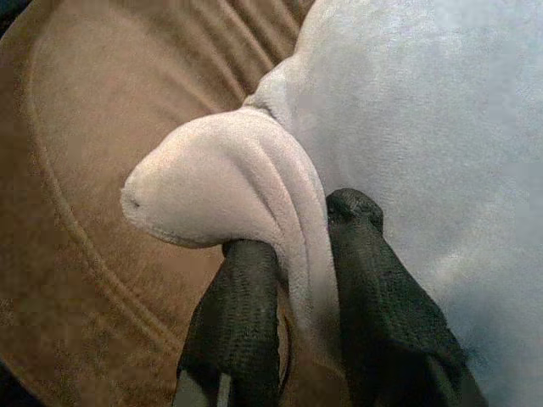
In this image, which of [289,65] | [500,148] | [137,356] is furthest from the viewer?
[137,356]

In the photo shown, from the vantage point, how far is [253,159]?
0.08m

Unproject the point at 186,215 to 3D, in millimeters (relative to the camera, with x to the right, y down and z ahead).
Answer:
(-21, 3, 84)

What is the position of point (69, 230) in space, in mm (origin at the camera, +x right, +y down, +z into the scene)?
(-130, 18, 219)

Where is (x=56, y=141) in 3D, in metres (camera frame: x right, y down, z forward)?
(-0.151, -0.043, 0.238)

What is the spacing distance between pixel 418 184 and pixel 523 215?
23mm

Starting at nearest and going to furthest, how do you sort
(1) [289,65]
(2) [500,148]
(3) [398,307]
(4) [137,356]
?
(3) [398,307], (2) [500,148], (1) [289,65], (4) [137,356]

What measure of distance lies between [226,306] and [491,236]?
0.202 feet

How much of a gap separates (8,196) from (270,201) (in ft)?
0.72

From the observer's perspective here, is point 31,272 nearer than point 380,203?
No

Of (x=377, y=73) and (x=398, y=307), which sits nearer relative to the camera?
(x=398, y=307)

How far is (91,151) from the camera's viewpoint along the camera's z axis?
0.25 metres

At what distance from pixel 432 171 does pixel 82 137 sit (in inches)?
9.70

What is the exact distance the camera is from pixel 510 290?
0.07 m

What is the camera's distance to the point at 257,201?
83 millimetres

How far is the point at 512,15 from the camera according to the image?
0.280ft

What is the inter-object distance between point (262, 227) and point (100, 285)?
17.2 cm

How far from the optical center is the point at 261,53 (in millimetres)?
409

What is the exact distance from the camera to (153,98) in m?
0.31

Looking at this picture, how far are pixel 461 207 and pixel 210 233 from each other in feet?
0.20

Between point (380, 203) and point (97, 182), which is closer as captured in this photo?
point (380, 203)

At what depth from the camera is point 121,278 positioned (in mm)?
215

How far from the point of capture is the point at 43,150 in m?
0.23
